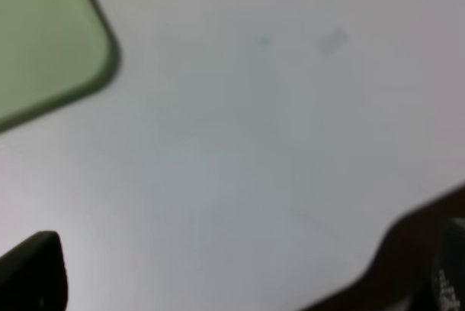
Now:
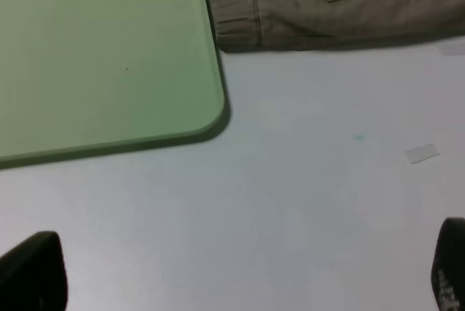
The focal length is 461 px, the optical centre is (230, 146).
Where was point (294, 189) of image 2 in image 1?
[213, 112]
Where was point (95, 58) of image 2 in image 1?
out of view
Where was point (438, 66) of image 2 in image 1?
out of view
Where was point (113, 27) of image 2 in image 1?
out of view
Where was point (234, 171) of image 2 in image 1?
[144, 113]
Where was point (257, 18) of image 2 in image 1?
out of view
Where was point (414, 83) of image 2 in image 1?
out of view
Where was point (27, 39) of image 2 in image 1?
out of view
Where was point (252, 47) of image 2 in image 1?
out of view
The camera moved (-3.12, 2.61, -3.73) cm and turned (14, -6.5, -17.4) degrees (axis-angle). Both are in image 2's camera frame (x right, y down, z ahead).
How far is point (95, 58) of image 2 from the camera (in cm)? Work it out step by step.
In image 1: out of view, so can't triangulate
Depth: about 43.6 cm
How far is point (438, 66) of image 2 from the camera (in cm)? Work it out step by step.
In image 1: out of view, so can't triangulate
Depth: about 44.1 cm
